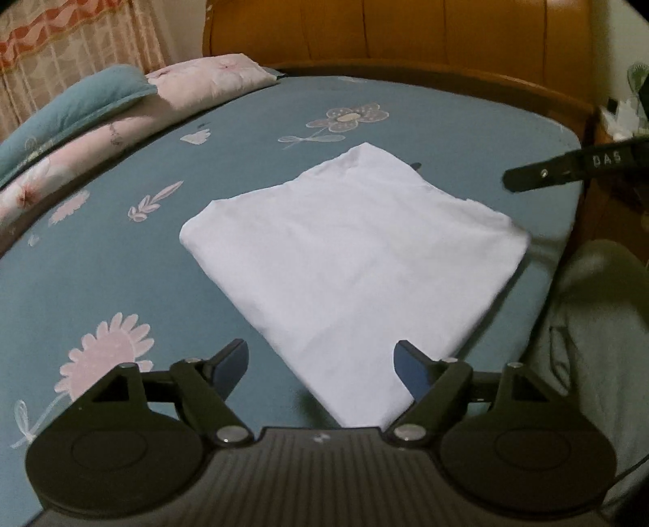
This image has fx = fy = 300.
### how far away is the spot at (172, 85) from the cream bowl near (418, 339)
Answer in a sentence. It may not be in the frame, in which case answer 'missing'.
missing

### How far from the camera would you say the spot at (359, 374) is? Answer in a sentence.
Along the camera's viewing axis, the spot at (359, 374) is 18.8 centimeters out.

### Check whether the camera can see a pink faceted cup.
No.

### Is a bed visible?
Yes.

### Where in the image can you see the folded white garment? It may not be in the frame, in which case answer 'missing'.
(353, 259)

